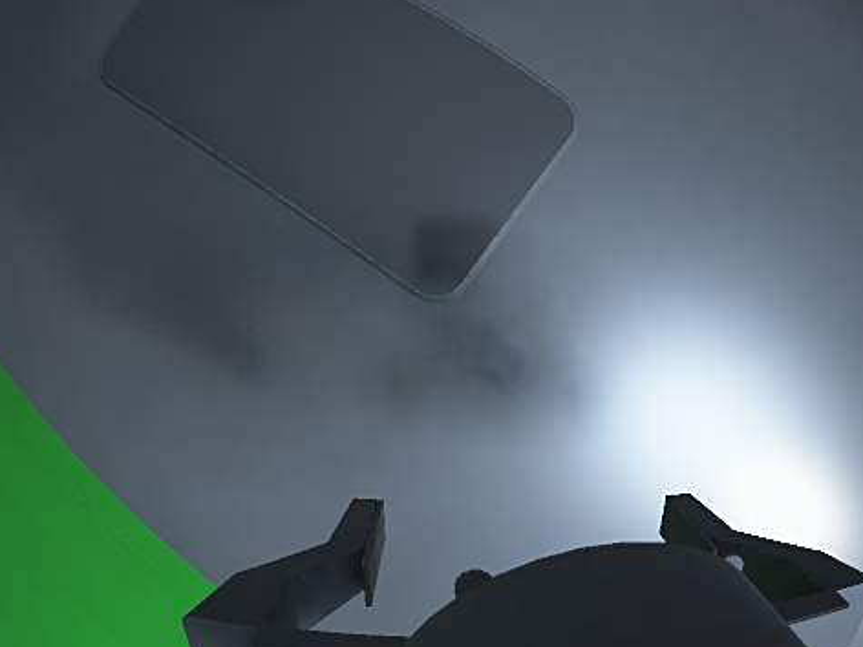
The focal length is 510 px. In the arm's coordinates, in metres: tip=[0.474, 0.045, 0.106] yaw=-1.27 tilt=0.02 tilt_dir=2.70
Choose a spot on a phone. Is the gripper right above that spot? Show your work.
Phone: at (344, 103)
Going straight down, the gripper lands at: (511, 454)
Offset right in the picture ≈ -0.052 m
Offset up in the picture ≈ 0.107 m
Picture right, in the arm's axes = (cos(yaw), sin(yaw)) = (cos(-1.27), sin(-1.27)) = (0.296, -0.955)
Picture up, in the arm's axes = (-sin(yaw), cos(yaw)) = (0.955, 0.296)
Move = offset right × picture right + offset up × picture up = -0.052 × (0.296, -0.955) + 0.107 × (0.955, 0.296) = (0.087, 0.081) m
Goal = tip + move = (0.474, 0.045) + (0.087, 0.081) = (0.561, 0.126) m
Distance to move = √(0.087² + 0.081²) = 0.119 m
Lined up (within 0.02 m)? 0.119 ≥ 0.02, so no
